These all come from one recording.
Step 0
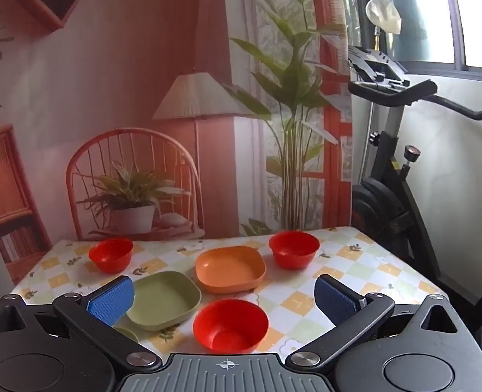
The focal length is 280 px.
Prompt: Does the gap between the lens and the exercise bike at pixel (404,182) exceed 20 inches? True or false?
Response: True.

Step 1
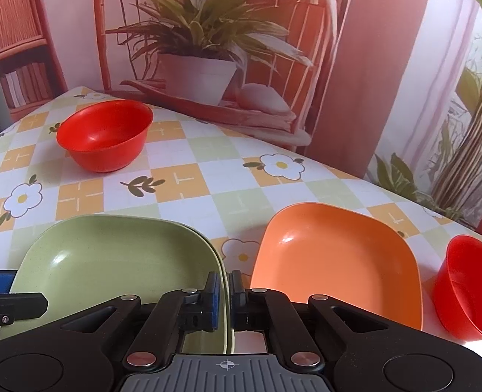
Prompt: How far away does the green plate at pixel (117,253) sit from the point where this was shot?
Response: 7.3 inches.

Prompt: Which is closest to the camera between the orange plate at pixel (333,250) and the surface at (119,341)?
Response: The surface at (119,341).

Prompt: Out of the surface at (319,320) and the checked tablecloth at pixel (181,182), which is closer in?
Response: The surface at (319,320).

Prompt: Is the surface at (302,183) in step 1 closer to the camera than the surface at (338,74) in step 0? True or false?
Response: True.

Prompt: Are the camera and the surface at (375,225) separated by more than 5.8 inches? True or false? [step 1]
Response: True.

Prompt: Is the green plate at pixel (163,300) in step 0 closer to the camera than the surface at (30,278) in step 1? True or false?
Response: False.

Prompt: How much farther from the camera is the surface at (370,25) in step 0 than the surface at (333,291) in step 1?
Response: 35.5 inches.

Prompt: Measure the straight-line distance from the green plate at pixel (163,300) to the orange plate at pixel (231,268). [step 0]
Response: 6.9 inches.

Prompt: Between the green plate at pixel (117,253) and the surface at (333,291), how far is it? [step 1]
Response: 7.1 inches.

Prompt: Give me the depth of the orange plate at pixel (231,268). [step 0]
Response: 24.7 inches.

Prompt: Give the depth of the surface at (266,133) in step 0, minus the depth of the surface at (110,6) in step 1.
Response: 18.2 inches.

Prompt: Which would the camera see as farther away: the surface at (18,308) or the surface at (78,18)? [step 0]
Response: The surface at (78,18).

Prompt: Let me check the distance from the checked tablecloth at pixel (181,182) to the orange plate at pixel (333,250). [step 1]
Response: 6.9 inches.

